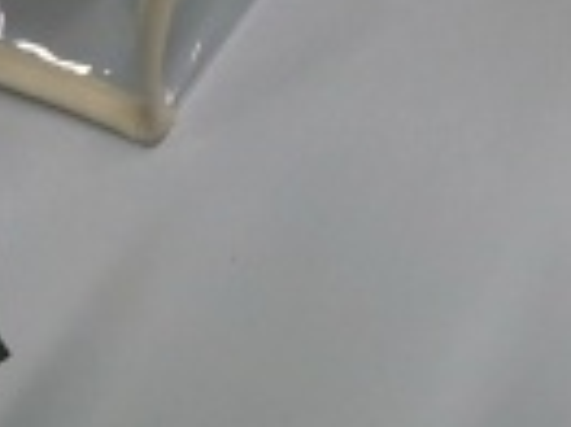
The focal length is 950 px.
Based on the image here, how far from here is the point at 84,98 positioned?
0.255 meters

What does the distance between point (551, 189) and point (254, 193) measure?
0.245 ft

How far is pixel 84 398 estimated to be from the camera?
0.208m

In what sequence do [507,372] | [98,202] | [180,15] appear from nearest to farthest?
[507,372] → [98,202] → [180,15]

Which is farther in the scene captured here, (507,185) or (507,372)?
(507,185)

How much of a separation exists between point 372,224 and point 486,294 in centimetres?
3.2

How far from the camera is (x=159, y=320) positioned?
219 millimetres

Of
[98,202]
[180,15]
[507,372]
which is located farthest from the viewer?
[180,15]

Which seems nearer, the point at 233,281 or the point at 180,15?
the point at 233,281

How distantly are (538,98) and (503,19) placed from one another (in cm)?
3.1

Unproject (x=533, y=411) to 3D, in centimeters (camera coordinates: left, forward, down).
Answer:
(-5.3, 20.5, 4.2)

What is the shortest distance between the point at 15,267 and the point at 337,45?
10.7 centimetres

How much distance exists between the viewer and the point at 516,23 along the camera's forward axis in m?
0.271

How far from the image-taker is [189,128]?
0.824 feet

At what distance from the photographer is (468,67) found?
262 millimetres

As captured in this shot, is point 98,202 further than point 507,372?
Yes

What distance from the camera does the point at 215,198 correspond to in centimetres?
23.8

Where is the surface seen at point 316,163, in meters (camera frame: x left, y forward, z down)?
(-0.008, 0.243, -0.013)

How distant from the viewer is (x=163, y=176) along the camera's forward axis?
0.242 metres

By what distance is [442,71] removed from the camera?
0.261 meters

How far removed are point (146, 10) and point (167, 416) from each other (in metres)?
0.096

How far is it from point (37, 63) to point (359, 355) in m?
0.123

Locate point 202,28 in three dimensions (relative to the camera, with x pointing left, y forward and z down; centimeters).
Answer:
(2.4, 27.3, -5.4)
